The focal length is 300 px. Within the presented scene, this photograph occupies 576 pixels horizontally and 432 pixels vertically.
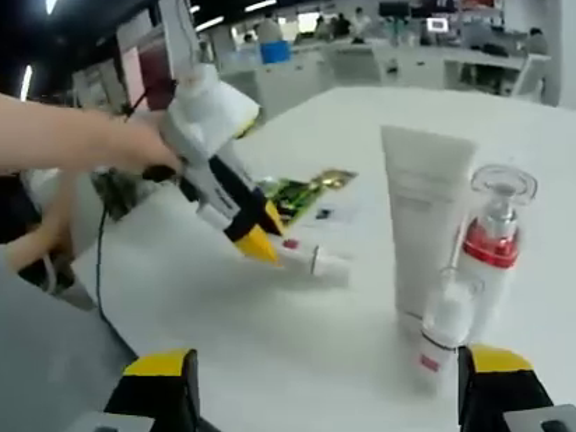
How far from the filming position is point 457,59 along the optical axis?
1.871 m

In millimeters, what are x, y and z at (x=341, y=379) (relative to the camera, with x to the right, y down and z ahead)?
(43, 143, 227)

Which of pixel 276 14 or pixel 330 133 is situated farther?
pixel 276 14

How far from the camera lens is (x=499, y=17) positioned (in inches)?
114.88

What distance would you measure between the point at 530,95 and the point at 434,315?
2016mm

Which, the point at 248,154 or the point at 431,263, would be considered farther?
the point at 248,154

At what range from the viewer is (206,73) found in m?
0.222

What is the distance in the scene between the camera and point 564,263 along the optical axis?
23.7 cm

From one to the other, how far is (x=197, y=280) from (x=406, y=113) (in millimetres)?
699

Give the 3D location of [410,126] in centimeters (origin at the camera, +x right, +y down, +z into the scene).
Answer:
(30.0, -22.7, 67.1)

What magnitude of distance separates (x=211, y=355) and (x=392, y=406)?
0.606ft

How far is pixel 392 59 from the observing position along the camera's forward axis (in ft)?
6.831

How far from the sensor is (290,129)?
2.673ft

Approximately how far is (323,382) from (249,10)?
220.51 inches

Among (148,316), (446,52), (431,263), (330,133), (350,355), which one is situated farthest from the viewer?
(446,52)

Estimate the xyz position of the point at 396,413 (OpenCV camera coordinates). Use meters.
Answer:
(0.082, 0.159, 0.187)

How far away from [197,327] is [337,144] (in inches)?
19.33

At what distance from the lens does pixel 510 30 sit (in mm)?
2926

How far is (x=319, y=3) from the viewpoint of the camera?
13.355 feet

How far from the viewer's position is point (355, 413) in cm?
19.8

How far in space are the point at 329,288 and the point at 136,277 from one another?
0.305 m

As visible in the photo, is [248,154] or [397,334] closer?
[397,334]

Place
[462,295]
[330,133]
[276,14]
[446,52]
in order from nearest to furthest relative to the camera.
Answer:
[462,295] → [330,133] → [446,52] → [276,14]
